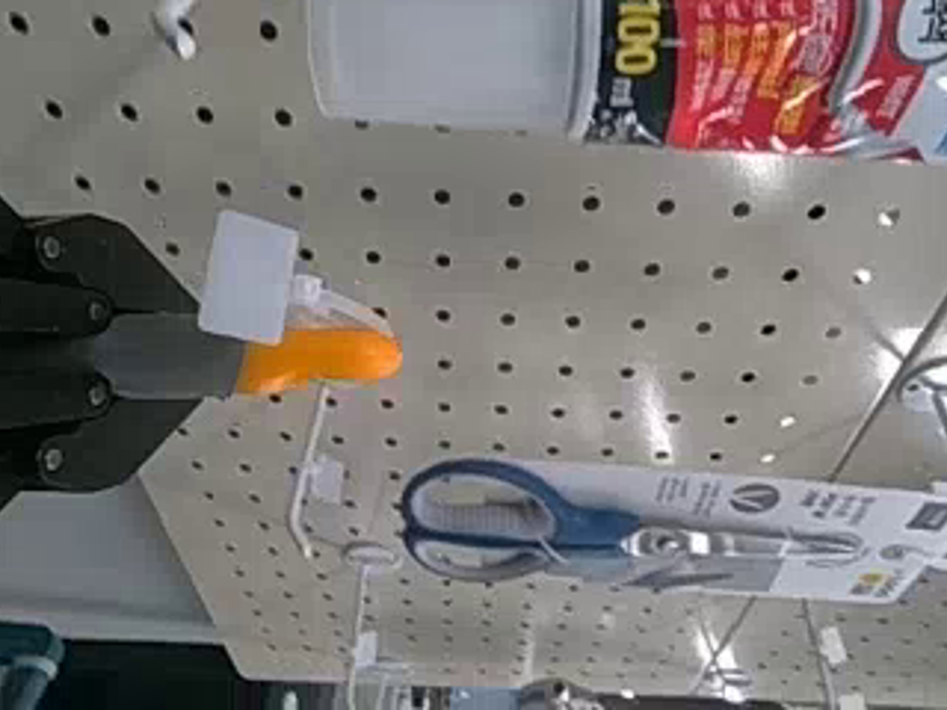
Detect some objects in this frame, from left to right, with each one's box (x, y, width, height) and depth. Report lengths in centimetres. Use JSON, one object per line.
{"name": "metal pegboard hook", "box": [343, 541, 59, 169], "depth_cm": 41.9}
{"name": "blue scissors", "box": [402, 459, 459, 124], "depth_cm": 24.0}

